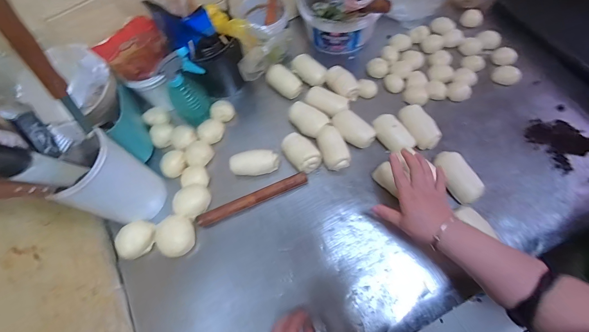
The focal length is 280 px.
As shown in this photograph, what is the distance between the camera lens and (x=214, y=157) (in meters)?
0.666

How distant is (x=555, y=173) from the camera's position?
0.576 metres

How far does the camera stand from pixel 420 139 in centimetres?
61.8

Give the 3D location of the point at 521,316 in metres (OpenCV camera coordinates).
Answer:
(0.288, 0.191, 0.361)

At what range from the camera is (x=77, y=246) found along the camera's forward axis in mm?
509

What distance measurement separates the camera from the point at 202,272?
1.795 feet

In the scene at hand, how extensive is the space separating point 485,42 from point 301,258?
68.9cm

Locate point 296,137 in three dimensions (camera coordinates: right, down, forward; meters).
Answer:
(0.004, -0.062, 0.618)

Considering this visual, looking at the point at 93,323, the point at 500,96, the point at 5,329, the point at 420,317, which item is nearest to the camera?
the point at 5,329

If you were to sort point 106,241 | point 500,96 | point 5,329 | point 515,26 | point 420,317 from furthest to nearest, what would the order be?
1. point 515,26
2. point 500,96
3. point 106,241
4. point 420,317
5. point 5,329

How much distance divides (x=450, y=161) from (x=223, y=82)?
1.814ft

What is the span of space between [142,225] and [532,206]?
775 millimetres

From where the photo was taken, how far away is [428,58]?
0.714 metres

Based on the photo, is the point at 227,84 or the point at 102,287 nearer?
the point at 102,287

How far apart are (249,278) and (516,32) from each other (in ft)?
2.997

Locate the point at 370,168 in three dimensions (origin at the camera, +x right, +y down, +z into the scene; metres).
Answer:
(0.166, 0.006, 0.616)

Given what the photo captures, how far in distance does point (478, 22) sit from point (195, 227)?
2.800 feet

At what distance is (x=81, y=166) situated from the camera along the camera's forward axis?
1.372 feet

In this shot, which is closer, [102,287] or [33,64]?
[33,64]

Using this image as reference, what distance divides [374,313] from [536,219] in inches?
14.31

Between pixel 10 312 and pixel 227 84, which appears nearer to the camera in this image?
pixel 10 312

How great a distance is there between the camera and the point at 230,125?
0.717 metres

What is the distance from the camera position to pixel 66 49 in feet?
1.779
